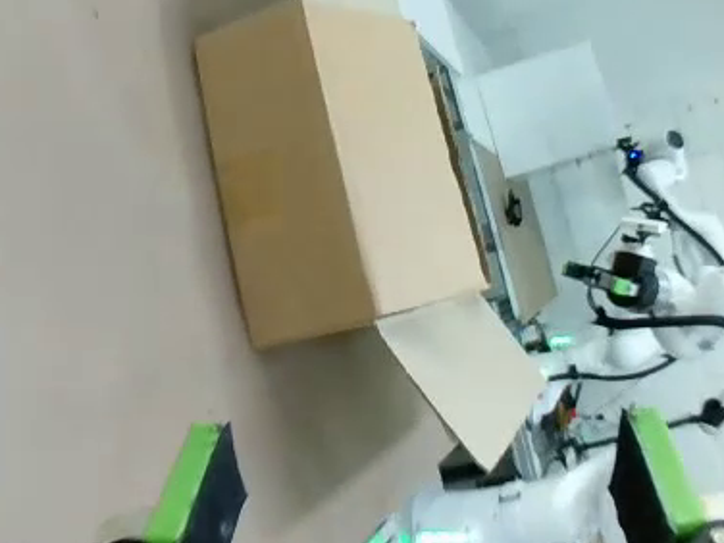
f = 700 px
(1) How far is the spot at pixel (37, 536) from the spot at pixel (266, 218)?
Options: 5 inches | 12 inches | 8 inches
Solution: 12 inches
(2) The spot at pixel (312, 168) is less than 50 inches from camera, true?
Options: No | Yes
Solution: Yes
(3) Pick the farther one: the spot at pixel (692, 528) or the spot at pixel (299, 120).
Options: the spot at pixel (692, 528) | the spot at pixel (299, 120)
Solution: the spot at pixel (299, 120)
